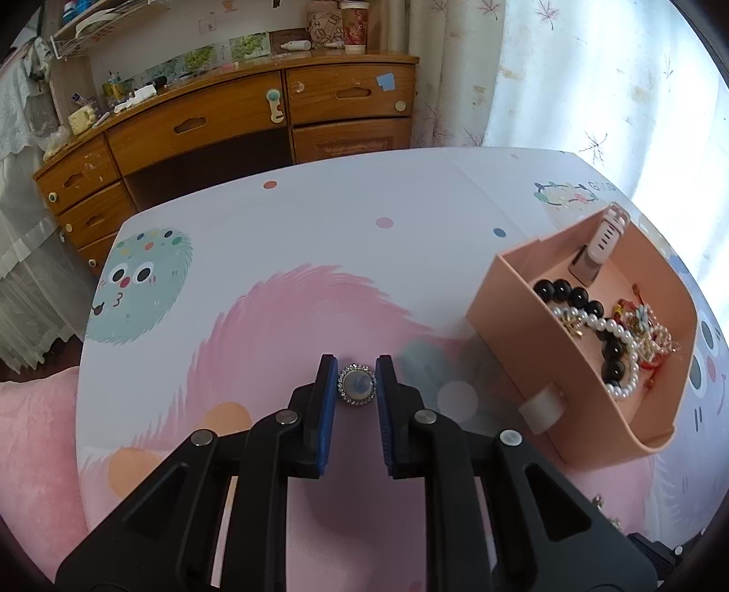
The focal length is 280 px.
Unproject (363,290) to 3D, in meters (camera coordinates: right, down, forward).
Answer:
(-0.001, -0.003, 0.162)

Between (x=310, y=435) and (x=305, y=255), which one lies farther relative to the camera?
(x=305, y=255)

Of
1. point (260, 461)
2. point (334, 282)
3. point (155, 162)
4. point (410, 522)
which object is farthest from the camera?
point (155, 162)

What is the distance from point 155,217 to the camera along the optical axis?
0.682 feet

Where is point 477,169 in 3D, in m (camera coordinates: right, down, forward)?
(0.120, -0.133, 0.258)

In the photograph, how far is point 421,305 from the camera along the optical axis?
0.157 metres

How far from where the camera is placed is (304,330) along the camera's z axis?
14.6 cm

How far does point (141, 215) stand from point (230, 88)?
47.3cm

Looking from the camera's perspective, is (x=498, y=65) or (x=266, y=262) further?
(x=498, y=65)

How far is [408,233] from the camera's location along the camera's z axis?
0.631 feet

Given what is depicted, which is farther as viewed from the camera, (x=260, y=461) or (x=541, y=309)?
(x=541, y=309)

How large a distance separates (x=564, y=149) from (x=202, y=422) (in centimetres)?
61.5

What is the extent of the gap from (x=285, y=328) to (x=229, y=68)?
0.775 meters

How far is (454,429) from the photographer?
0.069 meters

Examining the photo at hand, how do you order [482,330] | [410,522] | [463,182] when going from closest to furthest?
1. [410,522]
2. [482,330]
3. [463,182]

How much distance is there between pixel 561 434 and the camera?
0.327 ft

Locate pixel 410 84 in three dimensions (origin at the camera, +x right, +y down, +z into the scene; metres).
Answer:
(0.125, -0.556, 0.581)

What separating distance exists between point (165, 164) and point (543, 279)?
88.0 cm

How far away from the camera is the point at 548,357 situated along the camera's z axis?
100 mm

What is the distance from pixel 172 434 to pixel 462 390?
5.87 inches

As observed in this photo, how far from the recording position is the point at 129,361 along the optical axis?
12.6 cm

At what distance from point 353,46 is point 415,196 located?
0.780 meters

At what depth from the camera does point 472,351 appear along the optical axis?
140mm
